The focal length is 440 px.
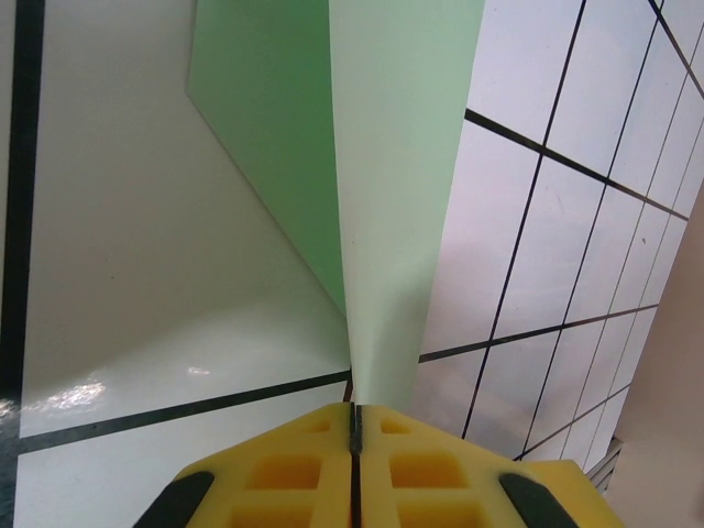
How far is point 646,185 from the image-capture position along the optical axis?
337 mm

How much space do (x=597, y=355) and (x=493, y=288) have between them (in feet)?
0.76

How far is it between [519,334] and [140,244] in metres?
0.22

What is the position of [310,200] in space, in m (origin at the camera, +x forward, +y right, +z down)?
(0.124, -0.011, -0.019)

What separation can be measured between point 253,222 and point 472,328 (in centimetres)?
13.5

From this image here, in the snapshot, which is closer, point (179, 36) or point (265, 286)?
point (179, 36)

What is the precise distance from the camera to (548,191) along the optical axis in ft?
0.74

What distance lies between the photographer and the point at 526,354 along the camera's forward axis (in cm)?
26.6

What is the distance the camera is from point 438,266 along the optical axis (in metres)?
0.18

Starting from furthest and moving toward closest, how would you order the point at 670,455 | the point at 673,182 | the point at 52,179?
the point at 670,455 → the point at 673,182 → the point at 52,179

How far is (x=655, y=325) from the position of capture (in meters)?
0.57

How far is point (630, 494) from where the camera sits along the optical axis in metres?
0.59

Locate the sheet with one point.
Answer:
(374, 165)

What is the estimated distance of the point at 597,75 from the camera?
0.743ft

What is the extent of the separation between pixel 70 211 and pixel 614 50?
0.27 metres

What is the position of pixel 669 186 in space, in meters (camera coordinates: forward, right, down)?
(0.383, 0.284, -0.071)

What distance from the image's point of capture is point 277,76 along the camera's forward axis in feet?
0.35

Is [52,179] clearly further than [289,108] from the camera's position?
No
